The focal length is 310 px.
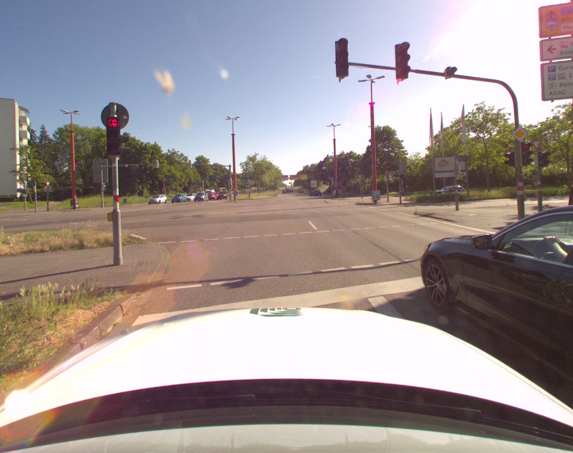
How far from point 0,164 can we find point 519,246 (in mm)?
73315

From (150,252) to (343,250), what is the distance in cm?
501

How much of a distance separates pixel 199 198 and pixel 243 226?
126 ft

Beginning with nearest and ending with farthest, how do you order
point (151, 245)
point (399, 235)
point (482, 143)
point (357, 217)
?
point (151, 245), point (399, 235), point (357, 217), point (482, 143)

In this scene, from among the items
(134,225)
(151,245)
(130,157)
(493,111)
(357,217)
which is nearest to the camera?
(151,245)

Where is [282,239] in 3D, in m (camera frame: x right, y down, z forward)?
(-0.15, 0.37, 10.06)

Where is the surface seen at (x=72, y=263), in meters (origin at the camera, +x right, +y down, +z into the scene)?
(-4.86, 0.81, 7.04)

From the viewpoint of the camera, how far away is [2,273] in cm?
634

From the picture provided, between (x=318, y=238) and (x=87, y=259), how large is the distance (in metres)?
6.35

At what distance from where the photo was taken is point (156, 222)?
1616 centimetres

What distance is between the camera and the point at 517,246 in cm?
306

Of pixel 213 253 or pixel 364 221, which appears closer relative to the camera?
pixel 213 253

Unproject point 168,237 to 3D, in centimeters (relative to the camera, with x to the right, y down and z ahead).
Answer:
(-419, 35, 1100)

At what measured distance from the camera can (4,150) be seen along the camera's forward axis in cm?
5249

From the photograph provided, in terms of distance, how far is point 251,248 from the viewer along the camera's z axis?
8946 millimetres

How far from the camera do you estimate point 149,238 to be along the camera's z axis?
10646 mm

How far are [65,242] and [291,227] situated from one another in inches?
304

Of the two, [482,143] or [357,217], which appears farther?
[482,143]

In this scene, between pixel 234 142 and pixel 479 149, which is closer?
pixel 479 149

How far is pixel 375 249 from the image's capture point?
8.42 metres

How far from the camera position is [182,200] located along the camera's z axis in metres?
49.6

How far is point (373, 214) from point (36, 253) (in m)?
15.8

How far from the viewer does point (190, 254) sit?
7.91 m
